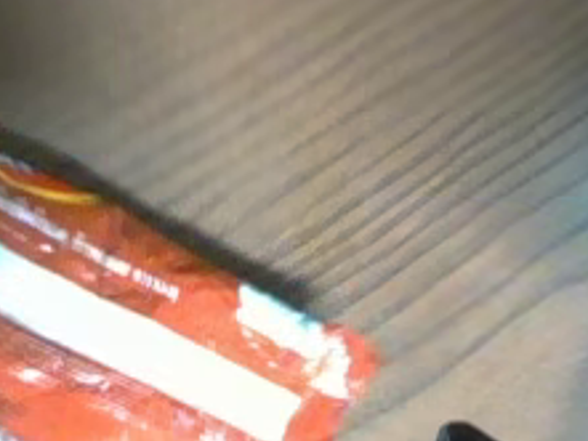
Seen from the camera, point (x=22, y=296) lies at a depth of 13.8 centimeters.
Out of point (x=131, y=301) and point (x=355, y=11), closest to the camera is point (x=131, y=301).
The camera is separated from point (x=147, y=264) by 15.2 centimeters.
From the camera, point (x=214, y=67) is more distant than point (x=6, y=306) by 2.1 centimeters.
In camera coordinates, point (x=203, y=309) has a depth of 16.0 centimeters.
